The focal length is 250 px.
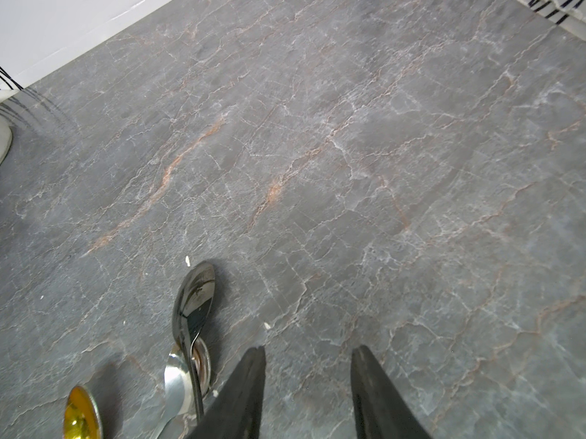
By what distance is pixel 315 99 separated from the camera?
0.224 meters

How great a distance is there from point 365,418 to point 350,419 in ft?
0.212

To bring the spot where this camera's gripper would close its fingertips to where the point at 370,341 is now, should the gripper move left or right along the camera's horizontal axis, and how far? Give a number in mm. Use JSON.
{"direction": "right", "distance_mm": 40}

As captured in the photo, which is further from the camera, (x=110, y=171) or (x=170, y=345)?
(x=110, y=171)

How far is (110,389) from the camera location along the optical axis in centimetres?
17.9

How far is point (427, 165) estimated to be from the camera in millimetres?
171

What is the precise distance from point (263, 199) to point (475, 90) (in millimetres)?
182

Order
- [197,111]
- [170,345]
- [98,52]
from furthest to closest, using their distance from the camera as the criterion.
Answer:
[98,52]
[197,111]
[170,345]

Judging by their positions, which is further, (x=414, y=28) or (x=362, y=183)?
(x=414, y=28)

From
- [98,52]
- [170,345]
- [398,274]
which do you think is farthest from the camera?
[98,52]

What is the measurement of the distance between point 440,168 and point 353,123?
0.076 meters

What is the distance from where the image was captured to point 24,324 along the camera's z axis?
0.223 m

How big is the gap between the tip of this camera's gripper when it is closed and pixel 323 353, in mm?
60

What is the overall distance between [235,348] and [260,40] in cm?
29.1

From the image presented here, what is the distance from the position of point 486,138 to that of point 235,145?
0.201m

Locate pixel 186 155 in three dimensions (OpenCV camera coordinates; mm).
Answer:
(-103, -58, 244)

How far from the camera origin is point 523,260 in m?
0.134

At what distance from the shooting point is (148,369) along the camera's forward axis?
0.177 m

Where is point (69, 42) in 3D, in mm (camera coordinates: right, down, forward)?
(-347, -258, 402)

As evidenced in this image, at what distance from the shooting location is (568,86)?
0.161m

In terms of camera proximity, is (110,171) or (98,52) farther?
(98,52)

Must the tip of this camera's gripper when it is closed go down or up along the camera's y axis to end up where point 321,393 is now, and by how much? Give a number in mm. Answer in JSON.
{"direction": "down", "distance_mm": 43}

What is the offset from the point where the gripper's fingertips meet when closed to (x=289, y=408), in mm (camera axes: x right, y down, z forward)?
(-8, 52, 48)

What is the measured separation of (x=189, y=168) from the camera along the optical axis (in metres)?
0.236

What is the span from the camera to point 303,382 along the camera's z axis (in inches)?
5.73

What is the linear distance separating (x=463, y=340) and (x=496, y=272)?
0.042 m

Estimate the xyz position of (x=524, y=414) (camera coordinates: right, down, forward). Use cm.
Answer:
(11.2, 8.8, 11.3)
